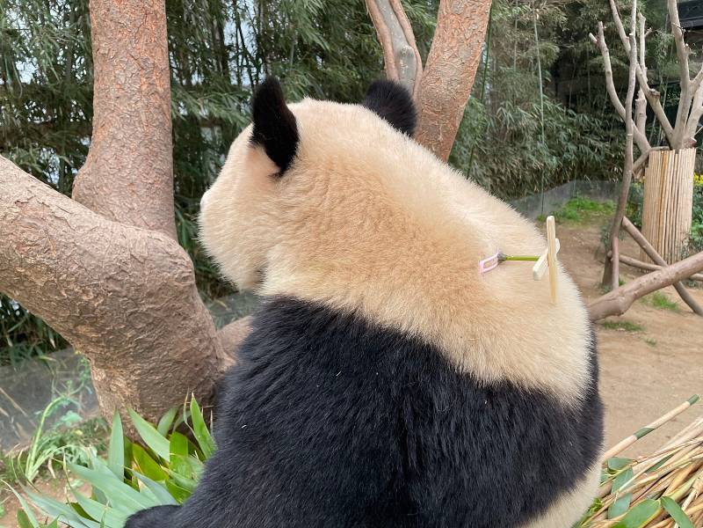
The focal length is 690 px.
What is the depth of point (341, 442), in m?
1.84
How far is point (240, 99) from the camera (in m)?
3.51
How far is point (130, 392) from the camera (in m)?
2.32
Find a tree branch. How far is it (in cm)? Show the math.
Location: (628, 156)
Opposite edges: (612, 288), (636, 0)
Size in pixels = sqrt((636 - 612)**2 + (288 - 0)**2) = 289 px
True size ~ 192.7 cm
Distance = focal length * true size / size in pixels = 690 * 192.7 / 289 = 460.1 cm
